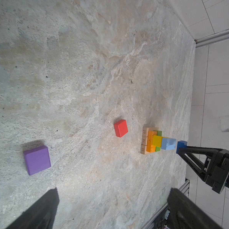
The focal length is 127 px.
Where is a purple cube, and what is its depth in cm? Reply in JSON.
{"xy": [37, 160], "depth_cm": 18.1}
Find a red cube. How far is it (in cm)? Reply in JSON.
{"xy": [121, 128], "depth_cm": 29.9}
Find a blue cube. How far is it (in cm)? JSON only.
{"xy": [181, 145], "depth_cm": 32.6}
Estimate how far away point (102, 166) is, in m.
0.286
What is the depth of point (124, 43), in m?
0.306
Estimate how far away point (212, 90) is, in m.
0.677
